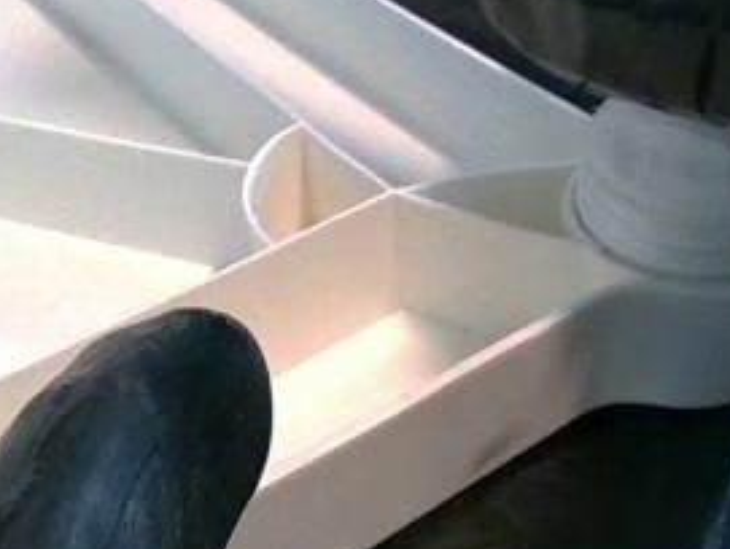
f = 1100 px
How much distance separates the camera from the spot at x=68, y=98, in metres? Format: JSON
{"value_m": 0.301}
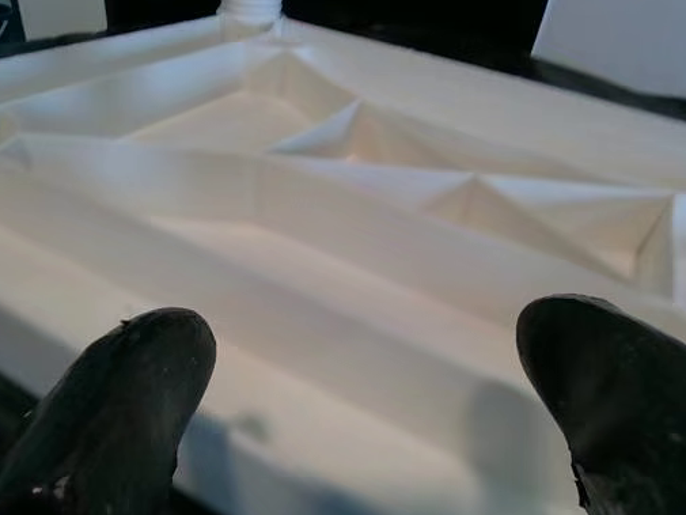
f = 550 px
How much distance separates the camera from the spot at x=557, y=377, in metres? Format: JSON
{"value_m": 0.089}
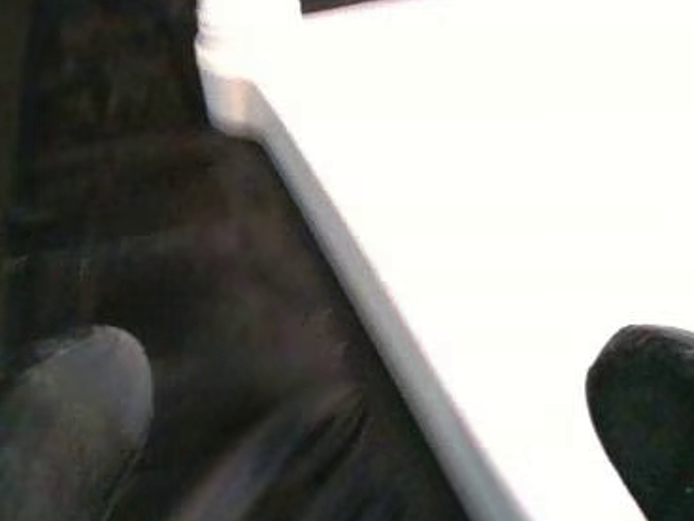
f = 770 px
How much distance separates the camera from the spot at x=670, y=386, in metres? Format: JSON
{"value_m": 0.085}
